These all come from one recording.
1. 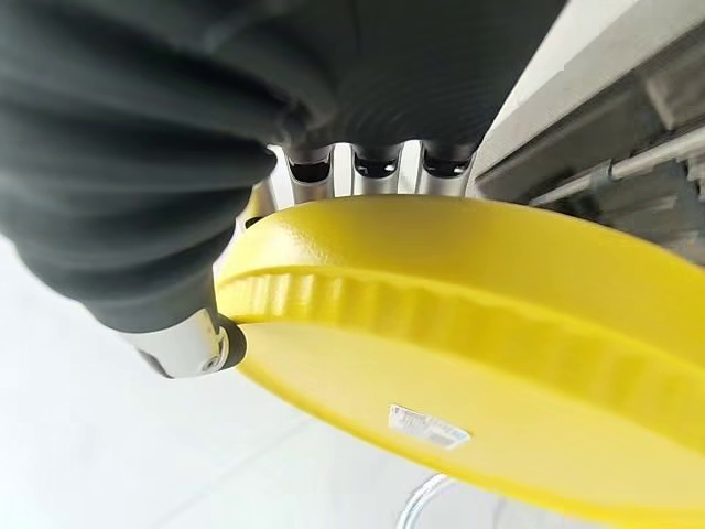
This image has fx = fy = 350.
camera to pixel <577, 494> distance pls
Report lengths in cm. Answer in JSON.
{"estimate_cm": 19.2}
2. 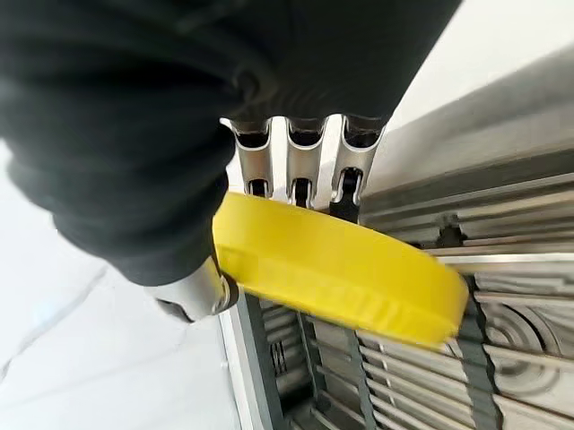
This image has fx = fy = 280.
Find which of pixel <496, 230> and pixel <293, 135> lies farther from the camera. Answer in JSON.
{"estimate": "pixel <496, 230>"}
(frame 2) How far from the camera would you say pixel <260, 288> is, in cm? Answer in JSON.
{"estimate_cm": 13.1}
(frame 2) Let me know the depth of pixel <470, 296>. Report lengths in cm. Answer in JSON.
{"estimate_cm": 17.4}
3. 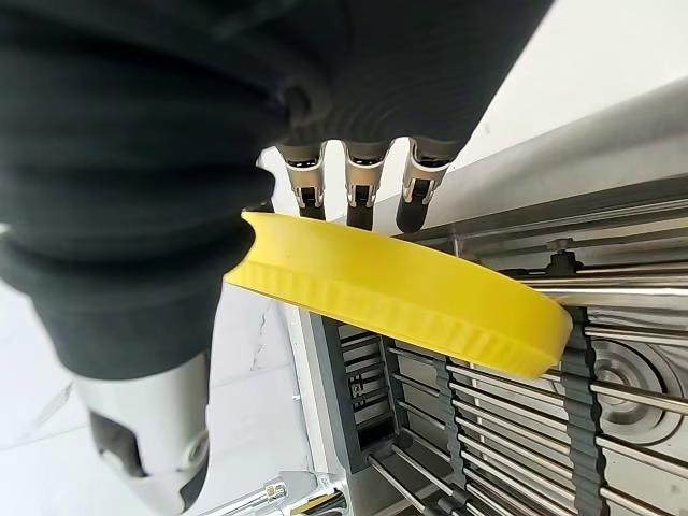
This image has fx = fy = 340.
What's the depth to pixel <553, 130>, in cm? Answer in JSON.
{"estimate_cm": 11.8}
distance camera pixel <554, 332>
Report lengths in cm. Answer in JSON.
{"estimate_cm": 13.9}
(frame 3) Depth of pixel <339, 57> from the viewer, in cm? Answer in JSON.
{"estimate_cm": 6.0}
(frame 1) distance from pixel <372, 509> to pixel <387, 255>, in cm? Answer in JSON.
{"estimate_cm": 52.3}
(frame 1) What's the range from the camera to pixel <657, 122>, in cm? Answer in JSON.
{"estimate_cm": 17.5}
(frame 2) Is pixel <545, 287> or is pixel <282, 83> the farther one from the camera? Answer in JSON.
{"estimate": "pixel <545, 287>"}
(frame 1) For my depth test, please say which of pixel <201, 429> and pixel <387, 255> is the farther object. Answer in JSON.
{"estimate": "pixel <201, 429>"}
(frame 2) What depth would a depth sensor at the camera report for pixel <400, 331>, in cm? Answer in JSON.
{"estimate_cm": 13.6}
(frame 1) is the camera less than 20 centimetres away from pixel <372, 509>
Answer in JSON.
{"estimate": false}
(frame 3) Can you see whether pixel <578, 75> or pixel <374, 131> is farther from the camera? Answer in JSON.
{"estimate": "pixel <578, 75>"}
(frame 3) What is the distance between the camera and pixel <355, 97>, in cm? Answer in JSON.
{"estimate_cm": 7.0}
